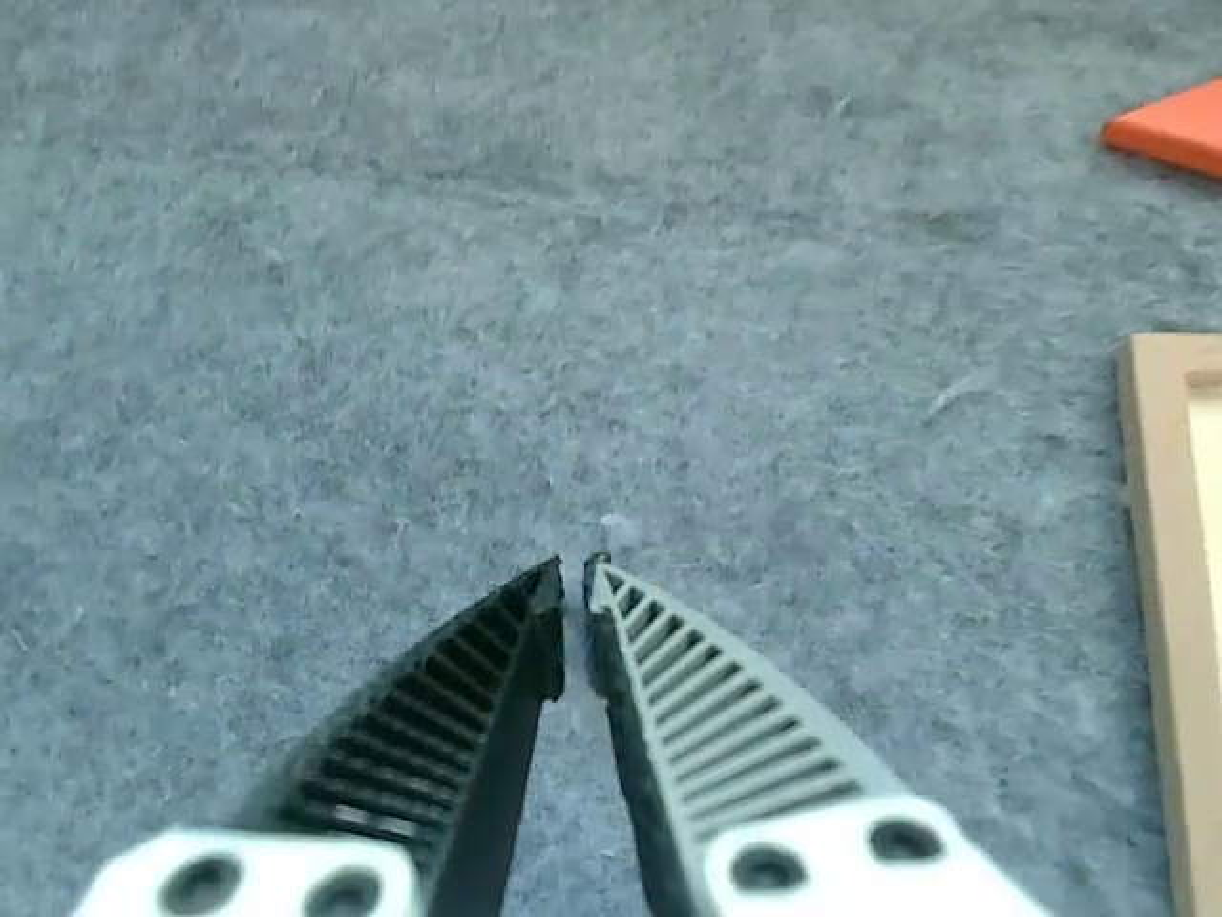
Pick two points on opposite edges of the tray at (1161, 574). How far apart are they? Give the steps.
Real size ≈ 11.1 cm
Opposite edges: (1170, 335), (1170, 872)
Size in pixels = 872 - 335 = 537 px
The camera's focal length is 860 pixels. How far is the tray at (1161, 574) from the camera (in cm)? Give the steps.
Distance = focal length * real size / size in pixels = 860 * 11.1 / 537 = 17.8 cm
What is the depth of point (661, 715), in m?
0.097
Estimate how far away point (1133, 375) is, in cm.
18.9
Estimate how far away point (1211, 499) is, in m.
0.184
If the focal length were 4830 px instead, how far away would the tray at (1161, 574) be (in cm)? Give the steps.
Distance = focal length * real size / size in pixels = 4830 * 11.1 / 537 = 99.8 cm
